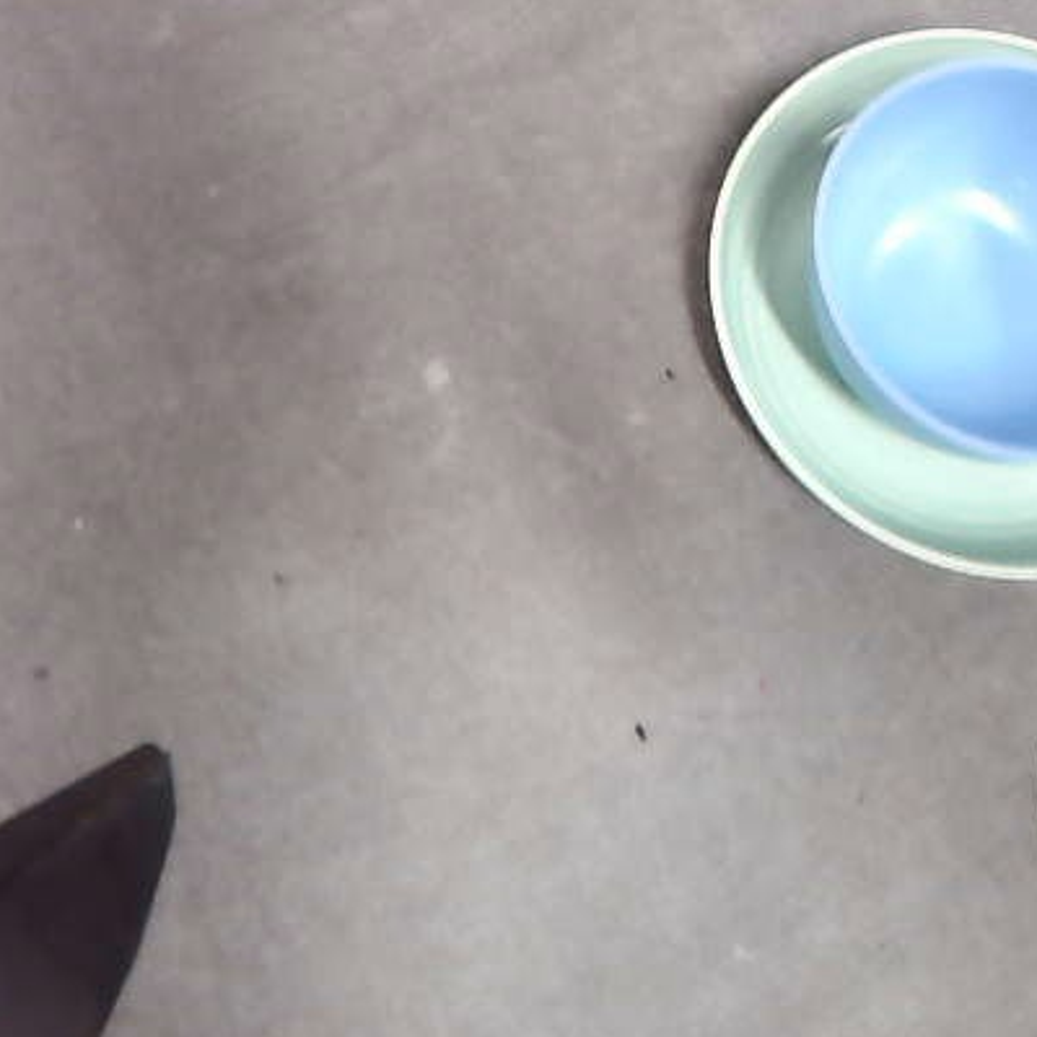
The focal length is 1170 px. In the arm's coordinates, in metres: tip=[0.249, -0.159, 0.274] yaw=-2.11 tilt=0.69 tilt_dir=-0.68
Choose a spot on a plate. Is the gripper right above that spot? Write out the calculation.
Plate: pixel (1009, 517)
Spot straight below the gripper: (524, 846)
Offset right in the picture ≈ 0.163 m
Offset up in the picture ≈ 0.108 m
Picture right, in the arm's axes = (cos(yaw), sin(yaw)) = (cos(-2.11), sin(-2.11)) = (-0.513, -0.858)
Picture up, in the arm's axes = (-sin(yaw), cos(yaw)) = (0.858, -0.513)
Move = offset right × picture right + offset up × picture up = 0.163 × (-0.513, -0.858) + 0.108 × (0.858, -0.513) = (0.009, -0.195) m
Target = tip + move = (0.249, -0.159) + (0.009, -0.195) = (0.258, -0.354) m
Length of the move = √(0.009² + (-0.195)²) = 0.195 m
Lined up (within 0.02 m)? 0.195 ≥ 0.02, so no
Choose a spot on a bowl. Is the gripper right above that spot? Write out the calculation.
Bowl: pixel (1014, 255)
Spot straight below the gripper: (524, 846)
Offset right in the picture ≈ 0.171 m
Offset up in the picture ≈ 0.204 m
Picture right, in the arm's axes = (cos(yaw), sin(yaw)) = (cos(-2.11), sin(-2.11)) = (-0.513, -0.858)
Picture up, in the arm's axes = (-sin(yaw), cos(yaw)) = (0.858, -0.513)
Move = offset right × picture right + offset up × picture up = 0.171 × (-0.513, -0.858) + 0.204 × (0.858, -0.513) = (0.087, -0.251) m
Target = tip + move = (0.249, -0.159) + (0.087, -0.251) = (0.336, -0.410) m
Length of the move = √(0.087² + (-0.251)²) = 0.266 m
Lined up (within 0.02 m)? 0.266 ≥ 0.02, so no
